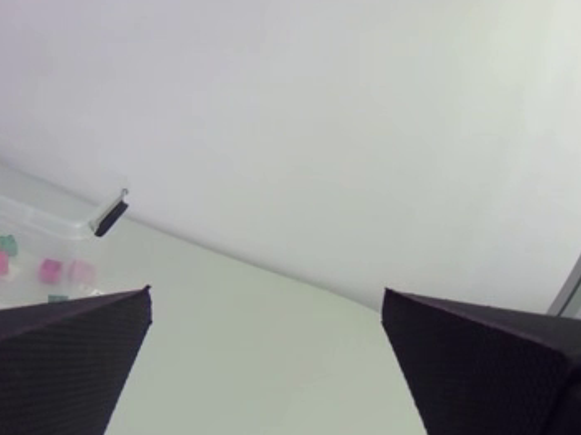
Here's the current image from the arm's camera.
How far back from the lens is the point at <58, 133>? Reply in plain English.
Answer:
In camera coordinates, the point at <58, 133> has a depth of 71.5cm.
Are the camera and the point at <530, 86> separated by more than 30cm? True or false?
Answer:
true
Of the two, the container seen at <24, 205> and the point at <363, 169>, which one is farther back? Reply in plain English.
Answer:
Given the container seen at <24, 205> and the point at <363, 169>, the farther one from the lens is the point at <363, 169>.
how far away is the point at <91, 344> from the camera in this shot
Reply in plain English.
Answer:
The distance between the lens and the point at <91, 344> is 6.9cm.
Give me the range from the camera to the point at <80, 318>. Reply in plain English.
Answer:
In this image, the depth of the point at <80, 318> is roughly 6.4cm.
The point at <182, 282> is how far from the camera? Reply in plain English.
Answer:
From the lens, the point at <182, 282> is about 63.4cm away.
